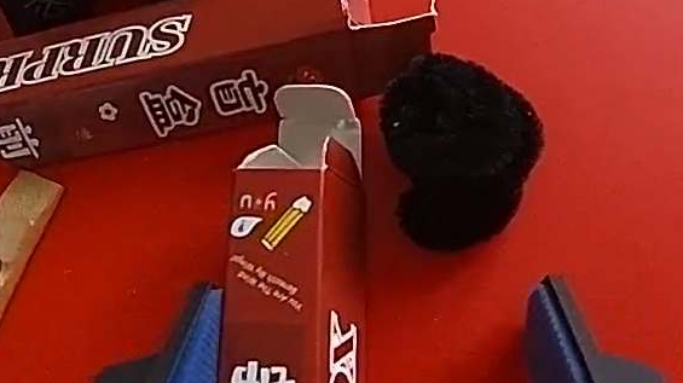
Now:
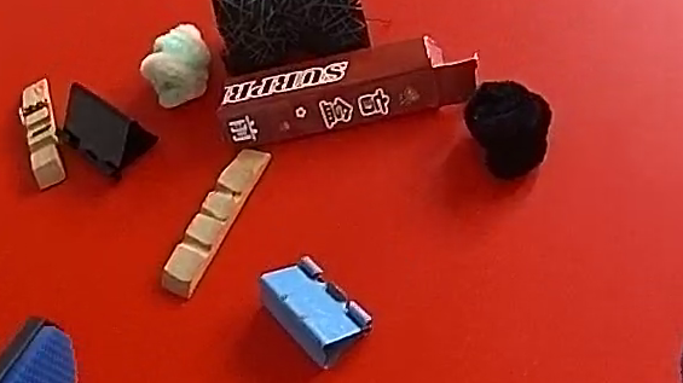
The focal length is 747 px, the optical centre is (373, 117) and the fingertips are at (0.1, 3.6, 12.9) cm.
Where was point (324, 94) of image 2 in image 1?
[148, 79]
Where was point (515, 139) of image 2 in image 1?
[490, 176]
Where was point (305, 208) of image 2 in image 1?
[117, 295]
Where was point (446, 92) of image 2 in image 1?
[373, 74]
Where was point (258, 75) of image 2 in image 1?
[39, 40]
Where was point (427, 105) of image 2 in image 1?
[341, 98]
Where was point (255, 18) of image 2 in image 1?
out of view
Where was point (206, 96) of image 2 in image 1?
out of view
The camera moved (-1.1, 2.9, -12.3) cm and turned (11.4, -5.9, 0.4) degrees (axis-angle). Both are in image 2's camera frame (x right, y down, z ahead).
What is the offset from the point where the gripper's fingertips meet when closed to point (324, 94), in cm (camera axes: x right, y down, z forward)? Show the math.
In image 1: (148, 79)
Lens distortion: small
Corrected for the turn = (148, 79) rotated by (-11.4, 5.9, -0.4) degrees = (228, 229)
Parallax in y = 229 - 94 = 135 px
Pixels from centre = 229 - 117 = 112 px
Depth = (focal length · move down - pixels from centre · move ahead) / parallax = (747 · 2.9 - 112 · (-12.3)) / 135 = (2166.3 - (-1377.6)) / 135 = 3543.9 / 135 = 26.3 cm
Right of the camera = (x - centre x) · depth / focal length = (324 - 373) · 26.3 / 747 = -1.7 cm
Down from the camera = (y - centre y) · depth / focal length = (94 - 117) · 26.3 / 747 = -0.8 cm
Offset = (right, down, depth) - fingertips = (-1.7, -0.8, 26.3) - (0.1, 3.6, 12.9) = (-1.8, -4.4, 13.4) cm
Between the fingers? no
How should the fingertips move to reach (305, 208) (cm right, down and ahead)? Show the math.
In image 1: (117, 295)
Lens distortion: large, but it mostly cancels out here
Corrected for the turn = (117, 295) rotated by (-11.4, 5.9, -0.4) degrees = (188, 456)
Parallax in y = 456 - 208 = 248 px
Pixels from centre = 456 - 117 = 339 px
Depth = (focal length · move down - pixels from centre · move ahead) / parallax = (747 · 2.9 - 339 · (-12.3)) / 248 = (2166.3 - (-4169.7)) / 248 = 6336 / 248 = 25.5 cm
Right of the camera = (x - centre x) · depth / focal length = (305 - 373) · 25.5 / 747 = -2.3 cm
Down from the camera = (y - centre y) · depth / focal length = (208 - 117) · 25.5 / 747 = 3.1 cm
Offset = (right, down, depth) - fingertips = (-2.3, 3.1, 25.5) - (0.1, 3.6, 12.9) = (-2.4, -0.5, 12.6) cm
Between the fingers? no
